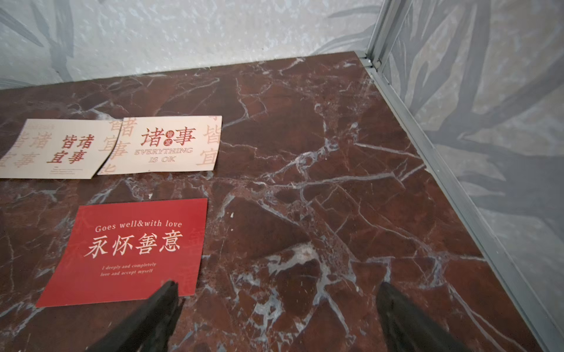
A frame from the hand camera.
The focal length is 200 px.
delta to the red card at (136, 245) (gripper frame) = left: 14.9 cm, then down: 6.6 cm, then forward: 9.4 cm
